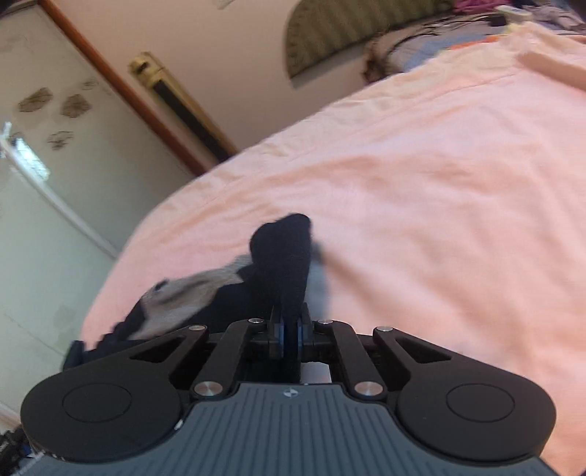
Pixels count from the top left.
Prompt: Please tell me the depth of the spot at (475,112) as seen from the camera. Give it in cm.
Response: Close to 21 centimetres.

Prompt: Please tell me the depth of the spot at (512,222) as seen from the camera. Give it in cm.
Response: Close to 13 centimetres.

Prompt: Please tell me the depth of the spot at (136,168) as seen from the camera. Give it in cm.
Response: Close to 114 centimetres.

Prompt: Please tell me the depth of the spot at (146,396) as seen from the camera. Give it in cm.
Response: Close to 5 centimetres.

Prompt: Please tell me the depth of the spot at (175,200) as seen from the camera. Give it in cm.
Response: Close to 64 centimetres.

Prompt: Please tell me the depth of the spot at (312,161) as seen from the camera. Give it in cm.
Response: Close to 33 centimetres.

